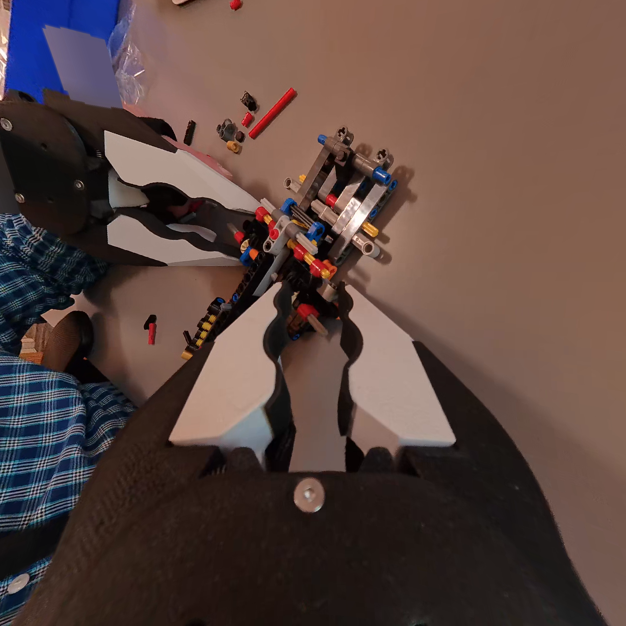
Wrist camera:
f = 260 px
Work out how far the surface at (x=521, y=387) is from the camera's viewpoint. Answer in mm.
111 mm, roughly.

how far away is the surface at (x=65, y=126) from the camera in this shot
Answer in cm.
Looks like 14.8 cm.

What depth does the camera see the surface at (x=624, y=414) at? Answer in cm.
Maybe 9.4 cm.

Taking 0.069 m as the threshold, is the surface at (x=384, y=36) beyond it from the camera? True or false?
True

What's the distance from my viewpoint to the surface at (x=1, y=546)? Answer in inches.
It's 7.7 in away.

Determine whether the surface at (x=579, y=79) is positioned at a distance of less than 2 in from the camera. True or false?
False

